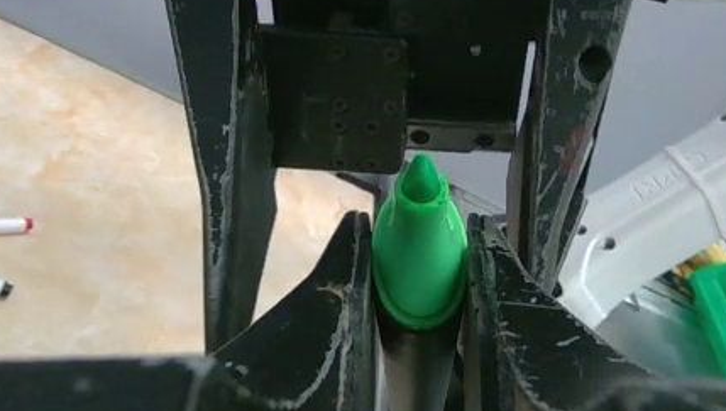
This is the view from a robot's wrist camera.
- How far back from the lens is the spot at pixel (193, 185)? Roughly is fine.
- 0.60m.
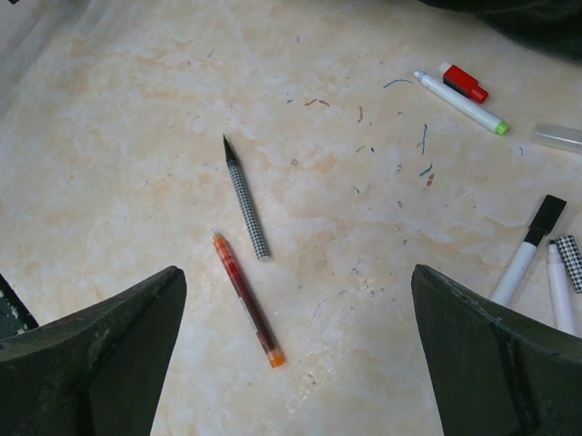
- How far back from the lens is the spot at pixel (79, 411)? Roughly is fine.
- 0.08m.
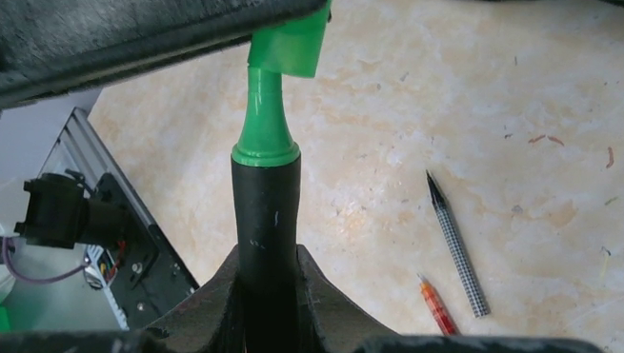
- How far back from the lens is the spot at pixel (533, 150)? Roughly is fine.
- 0.32m.
